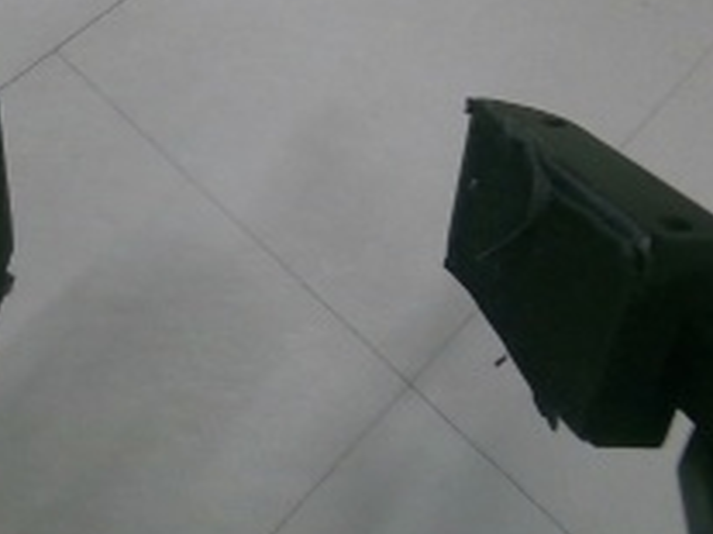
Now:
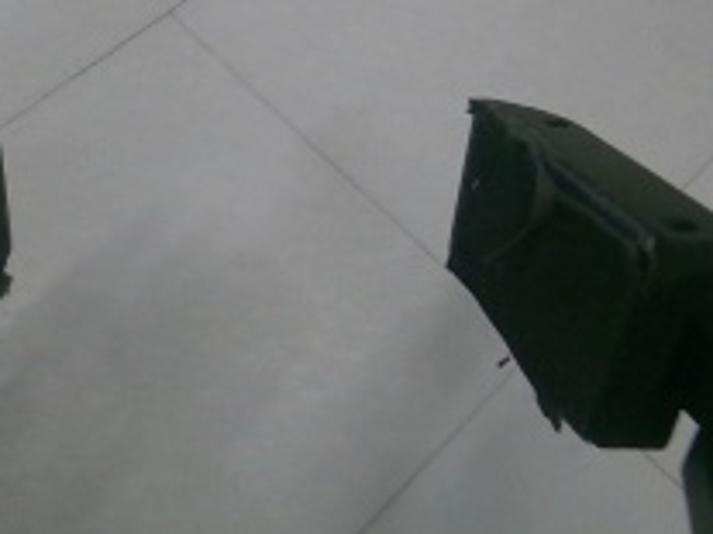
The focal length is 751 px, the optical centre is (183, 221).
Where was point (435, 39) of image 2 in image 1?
[323, 65]
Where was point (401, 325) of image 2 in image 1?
[280, 361]
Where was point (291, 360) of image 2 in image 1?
[170, 401]
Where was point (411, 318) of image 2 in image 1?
[291, 353]
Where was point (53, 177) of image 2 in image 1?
out of view
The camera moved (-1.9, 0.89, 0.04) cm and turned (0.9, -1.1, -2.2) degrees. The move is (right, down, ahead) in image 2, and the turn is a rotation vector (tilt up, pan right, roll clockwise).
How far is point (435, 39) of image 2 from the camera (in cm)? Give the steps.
In image 1: (323, 65)
Lens distortion: small
Without the rotation = (323, 65) rotated by (-0.9, 1.1, 2.2) degrees = (343, 82)
Disparity in x = 343 - 435 = -92 px
Pixels from centre = 343 - 183 = 160 px
Depth = (focal length * move right - pixels from centre * move ahead) / disparity = (751 * (-1.9) - 160 * 0.04) / (-92) = (-1426.9 - 6.4) / (-92) = -1433.3 / (-92) = 15.6 cm
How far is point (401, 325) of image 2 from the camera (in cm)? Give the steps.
In image 1: (280, 361)
Lens distortion: small
Without the rotation = (280, 361) rotated by (-0.9, 1.1, 2.2) degrees = (289, 378)
Disparity in x = 289 - 401 = -112 px
Pixels from centre = 289 - 183 = 106 px
Depth = (focal length * move right - pixels from centre * move ahead) / disparity = (751 * (-1.9) - 106 * 0.04) / (-112) = (-1426.9 - 4.24) / (-112) = -1431.14 / (-112) = 12.8 cm
